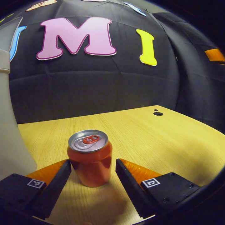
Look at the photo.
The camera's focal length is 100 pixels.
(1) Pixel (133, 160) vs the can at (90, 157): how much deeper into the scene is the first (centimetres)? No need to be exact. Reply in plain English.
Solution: From the camera, pixel (133, 160) is more distant than the can at (90, 157) by 12cm.
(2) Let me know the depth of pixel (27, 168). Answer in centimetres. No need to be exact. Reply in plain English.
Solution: Seen from the camera, pixel (27, 168) lies at a depth of 12cm.
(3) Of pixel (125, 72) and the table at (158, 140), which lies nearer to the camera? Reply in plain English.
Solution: Between pixel (125, 72) and the table at (158, 140), the one closer to the camera is the table at (158, 140).
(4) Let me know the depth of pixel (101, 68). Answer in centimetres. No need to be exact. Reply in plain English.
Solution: The camera's distance to pixel (101, 68) comes out to 42cm.
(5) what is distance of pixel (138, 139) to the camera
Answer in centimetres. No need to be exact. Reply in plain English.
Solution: The image puts pixel (138, 139) at a depth of 31cm.
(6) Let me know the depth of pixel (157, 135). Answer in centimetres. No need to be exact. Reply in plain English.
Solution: Measured from the camera, pixel (157, 135) is 33cm away.
